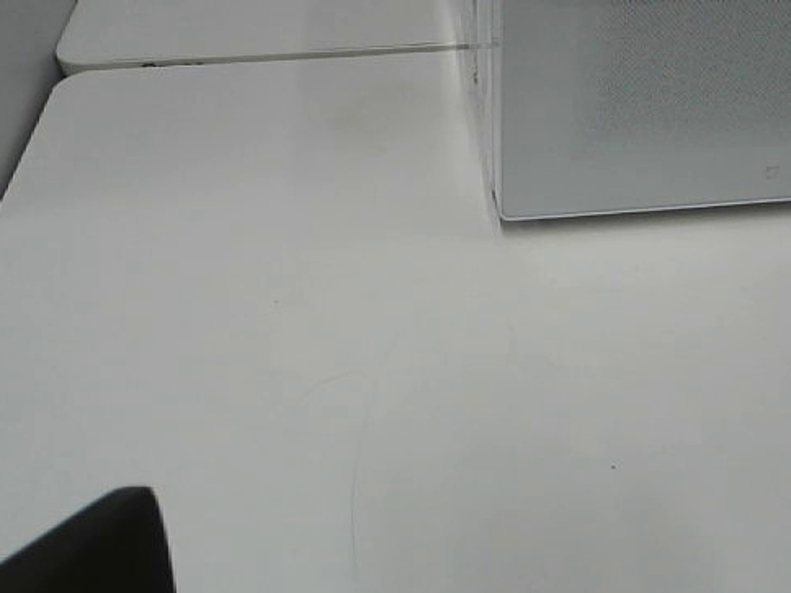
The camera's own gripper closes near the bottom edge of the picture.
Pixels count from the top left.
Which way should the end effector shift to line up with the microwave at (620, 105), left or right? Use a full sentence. Relative to the end effector, the microwave at (620, 105) falls on the right.
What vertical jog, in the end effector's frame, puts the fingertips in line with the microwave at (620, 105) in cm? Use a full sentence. In the gripper's frame, the microwave at (620, 105) sits relative to its pointing line, up or down, at 4.2 centimeters up.
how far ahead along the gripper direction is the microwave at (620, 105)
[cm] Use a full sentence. Along where the gripper points, the separation between its tips and the microwave at (620, 105) is 38.5 centimeters.
